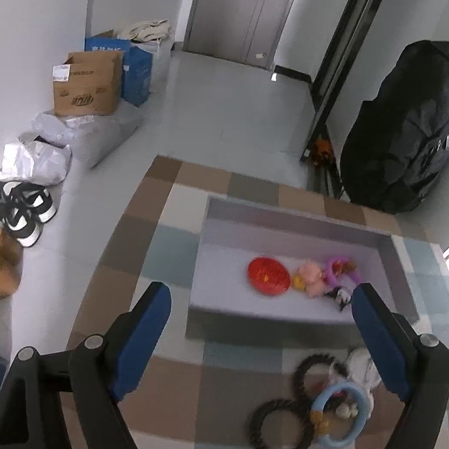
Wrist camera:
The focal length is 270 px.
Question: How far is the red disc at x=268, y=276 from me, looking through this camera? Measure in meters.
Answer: 0.24m

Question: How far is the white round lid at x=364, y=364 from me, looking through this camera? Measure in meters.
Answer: 0.20m

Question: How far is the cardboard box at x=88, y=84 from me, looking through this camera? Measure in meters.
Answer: 0.73m

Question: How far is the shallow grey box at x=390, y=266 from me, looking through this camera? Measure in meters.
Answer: 0.23m

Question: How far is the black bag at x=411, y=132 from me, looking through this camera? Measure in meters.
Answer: 0.44m

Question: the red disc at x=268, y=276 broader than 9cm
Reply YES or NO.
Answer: NO

